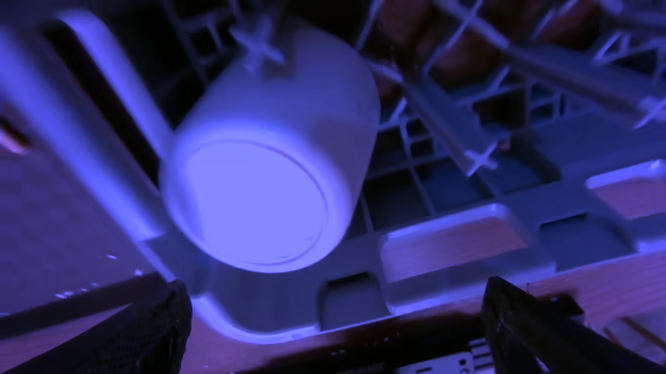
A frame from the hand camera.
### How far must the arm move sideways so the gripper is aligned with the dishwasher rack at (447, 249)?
Right by 90 millimetres

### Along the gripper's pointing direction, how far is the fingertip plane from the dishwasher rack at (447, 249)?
143 millimetres

